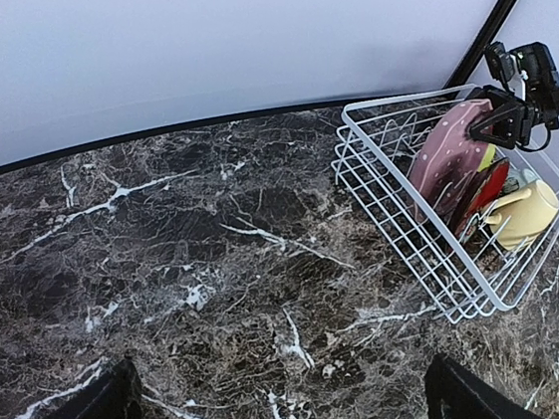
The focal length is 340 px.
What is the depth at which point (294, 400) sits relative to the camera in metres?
0.305

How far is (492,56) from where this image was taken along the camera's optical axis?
0.366m

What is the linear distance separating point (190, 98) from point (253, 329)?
0.337 meters

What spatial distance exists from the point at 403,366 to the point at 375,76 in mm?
533

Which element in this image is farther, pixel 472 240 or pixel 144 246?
pixel 472 240

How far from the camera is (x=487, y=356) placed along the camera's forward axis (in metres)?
0.374

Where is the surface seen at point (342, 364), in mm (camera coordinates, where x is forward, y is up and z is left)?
(336, -166, -67)

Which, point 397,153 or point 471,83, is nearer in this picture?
point 397,153

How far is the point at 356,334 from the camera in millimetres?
360

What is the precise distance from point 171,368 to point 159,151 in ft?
0.923

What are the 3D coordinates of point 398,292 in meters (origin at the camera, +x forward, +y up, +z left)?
(0.404, -0.104, -0.149)

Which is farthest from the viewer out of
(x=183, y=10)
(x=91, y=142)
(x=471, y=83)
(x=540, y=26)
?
(x=471, y=83)

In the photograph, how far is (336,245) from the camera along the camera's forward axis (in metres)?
0.424

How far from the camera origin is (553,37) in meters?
0.509

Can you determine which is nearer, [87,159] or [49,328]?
[49,328]

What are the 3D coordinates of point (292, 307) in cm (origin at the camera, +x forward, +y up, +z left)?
(36.4, -10.7, -1.4)

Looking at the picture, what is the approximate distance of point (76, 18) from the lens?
0.296 m

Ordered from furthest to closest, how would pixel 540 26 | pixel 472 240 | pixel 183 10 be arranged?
1. pixel 540 26
2. pixel 472 240
3. pixel 183 10

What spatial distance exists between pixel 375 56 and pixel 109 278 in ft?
1.876

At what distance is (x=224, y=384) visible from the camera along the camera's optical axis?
0.300 m

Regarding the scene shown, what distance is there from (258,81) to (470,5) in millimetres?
502

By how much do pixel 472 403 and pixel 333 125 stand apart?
53.3cm

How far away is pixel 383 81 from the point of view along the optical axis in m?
0.655
